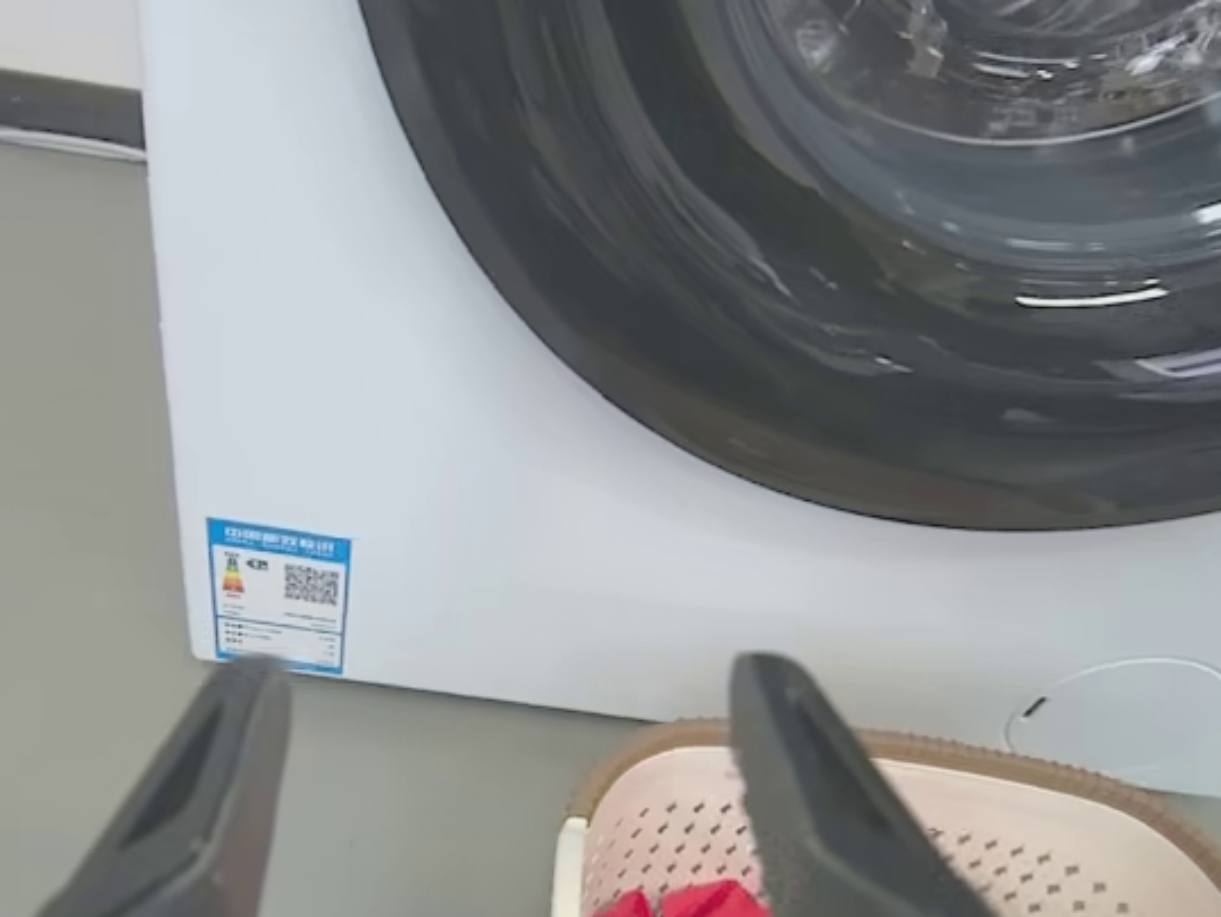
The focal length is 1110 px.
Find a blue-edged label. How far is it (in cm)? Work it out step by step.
Location: (271, 566)
Opposite edges: (211, 591), (347, 602)
Size in pixels = √((347 - 211)² + (602 - 591)²) = 136 px
Actual size ≈ 6.8 cm
Distance from the camera = focal length · actual size / size in pixels = 1110 · 6.8 / 136 = 55.5 cm
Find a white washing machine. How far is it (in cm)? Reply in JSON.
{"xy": [977, 209], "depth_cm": 38.2}
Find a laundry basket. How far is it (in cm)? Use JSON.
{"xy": [1120, 895], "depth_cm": 48.4}
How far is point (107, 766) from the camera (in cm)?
56.7
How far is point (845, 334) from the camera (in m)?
0.39
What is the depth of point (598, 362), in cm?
39.6
